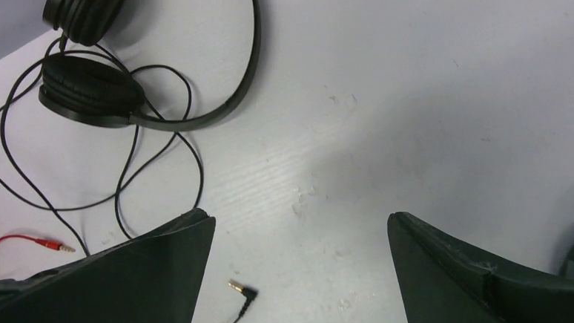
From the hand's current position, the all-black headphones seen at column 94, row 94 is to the left.
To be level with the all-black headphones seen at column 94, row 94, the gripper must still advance 11 centimeters.
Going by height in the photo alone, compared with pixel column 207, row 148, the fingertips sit lower.
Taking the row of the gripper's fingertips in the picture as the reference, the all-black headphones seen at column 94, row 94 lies above it.
